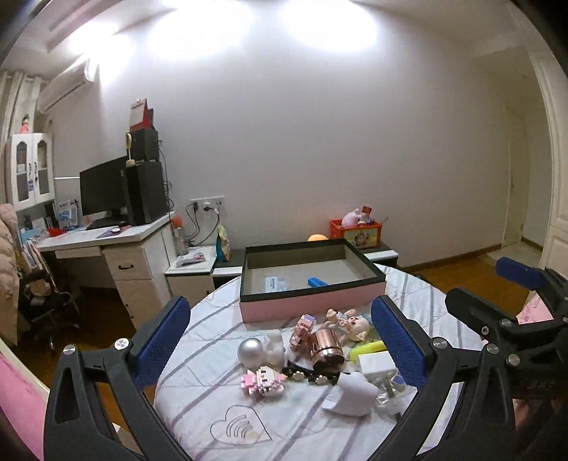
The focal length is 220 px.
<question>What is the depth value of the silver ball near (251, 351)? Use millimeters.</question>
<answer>about 265mm</answer>
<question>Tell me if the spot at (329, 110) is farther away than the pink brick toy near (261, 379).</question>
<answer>yes</answer>
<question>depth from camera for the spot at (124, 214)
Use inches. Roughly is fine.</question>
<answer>about 52in</answer>
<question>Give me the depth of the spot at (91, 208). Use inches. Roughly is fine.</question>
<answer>about 47in</answer>
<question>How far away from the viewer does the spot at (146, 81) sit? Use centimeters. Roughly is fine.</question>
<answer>about 114cm</answer>
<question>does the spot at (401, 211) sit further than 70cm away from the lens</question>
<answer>yes</answer>
